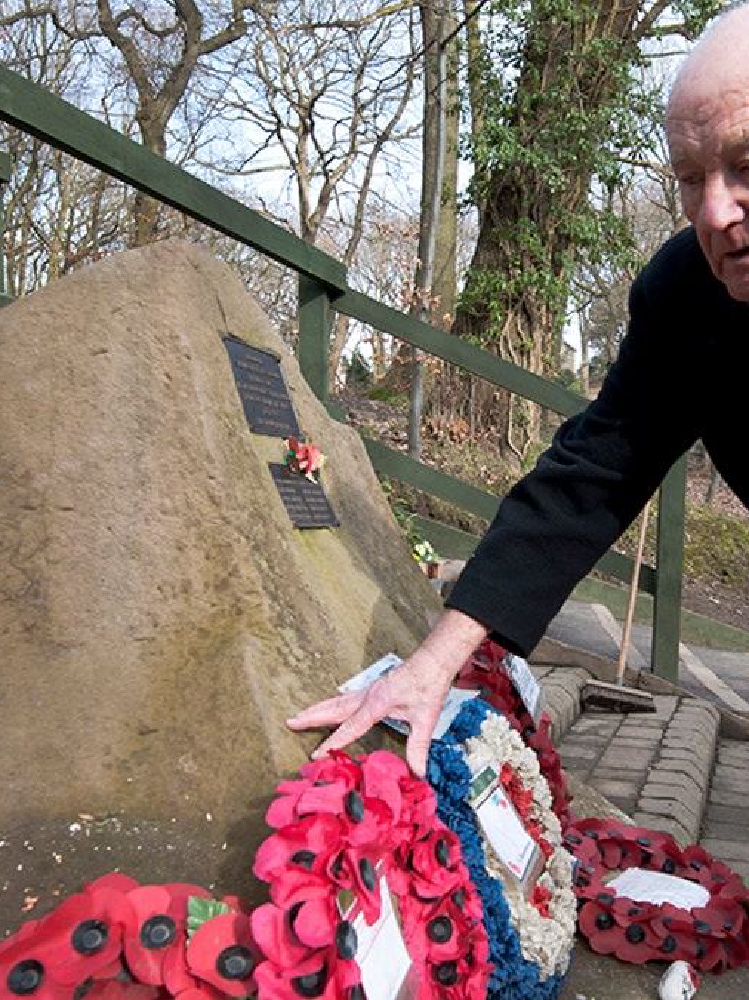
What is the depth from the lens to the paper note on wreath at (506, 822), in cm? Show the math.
Edge pixels: (473, 778), (534, 884)
Real size across the view ≈ 21.5 cm
Size in the image = sqrt((534 - 473)^2 + (884 - 778)^2) = 122 px
Focal length ≈ 1100 px
Depth = focal length * real size / size in the image = 1100 * 21.5 / 122 = 193.9 cm
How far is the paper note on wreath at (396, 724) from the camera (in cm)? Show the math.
Edge pixels: (338, 689), (479, 693)
Real size across the view ≈ 24.8 cm
Size in the image = sqrt((479 - 338)^2 + (693 - 689)^2) = 141 px
Depth = focal length * real size / size in the image = 1100 * 24.8 / 141 = 193.5 cm
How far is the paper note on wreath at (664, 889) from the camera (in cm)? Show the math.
Edge pixels: (610, 880), (710, 898)
Real size across the view ≈ 21.8 cm
Size in the image = sqrt((710 - 610)^2 + (898 - 880)^2) = 102 px
Depth = focal length * real size / size in the image = 1100 * 21.8 / 102 = 235.1 cm
